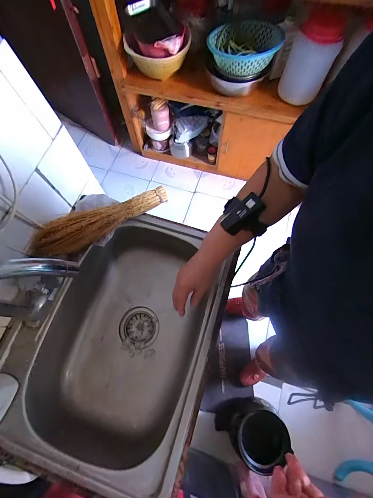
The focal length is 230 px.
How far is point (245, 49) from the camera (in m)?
0.866
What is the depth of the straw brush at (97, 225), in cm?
52.1
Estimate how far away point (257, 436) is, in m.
0.819
